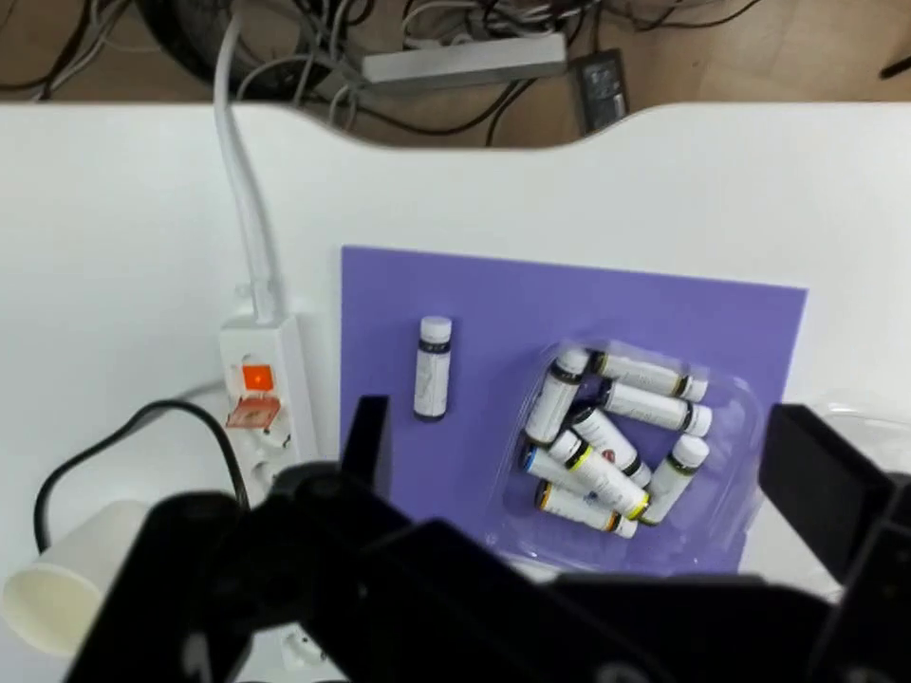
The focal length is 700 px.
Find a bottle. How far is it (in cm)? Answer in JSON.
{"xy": [436, 325], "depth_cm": 49.7}
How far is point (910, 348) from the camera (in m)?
0.48
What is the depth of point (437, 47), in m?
1.06
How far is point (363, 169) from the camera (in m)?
0.49
